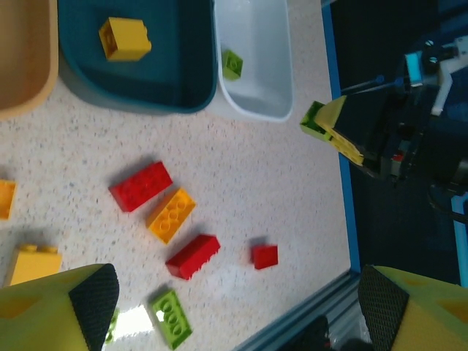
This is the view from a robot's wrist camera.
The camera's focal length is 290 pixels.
Query: Between the yellow lego at 124,36 and the yellow brick at 31,263, which has the smaller pixel column number, counting from the image's left edge: the yellow lego at 124,36 or the yellow brick at 31,263?
Result: the yellow brick
Query: Splitting the image down the middle, would the left piece hold more or less of the yellow lego at 124,36 than the right piece?
Result: more
Query: Which direction, right or left, is a sideways-moving arm going if it passes over the red lego at 148,182 before the yellow brick at 31,263?
Result: left
Query: Taking max over x of the image's centre point and the orange tub at 28,21, which would be picked, the centre or the object?
Result: the centre
Query: Scanning this photo from top to bottom, which do you reach first, the red lego at 148,182 or the yellow lego at 124,36?
Result: the yellow lego
Query: Assuming x increases rightward, does the red lego at 148,182 have a smaller x-coordinate than the image's centre pixel?
Result: yes
